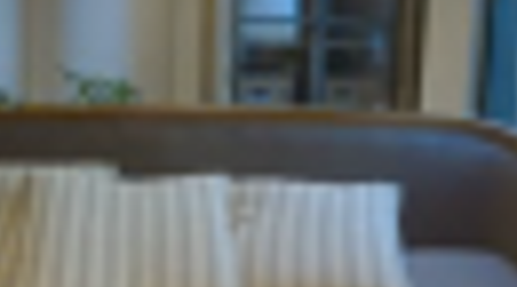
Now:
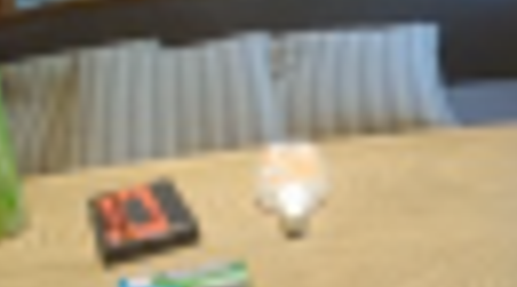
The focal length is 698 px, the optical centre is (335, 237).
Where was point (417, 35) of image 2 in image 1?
[380, 196]
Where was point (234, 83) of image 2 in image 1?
[192, 227]
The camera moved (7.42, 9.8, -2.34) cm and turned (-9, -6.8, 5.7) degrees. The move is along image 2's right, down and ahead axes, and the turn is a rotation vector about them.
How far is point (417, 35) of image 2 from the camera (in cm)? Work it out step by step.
Match in image 1: (380, 196)
Lens distortion: too large to triangulate
Estimated depth: about 145.7 cm
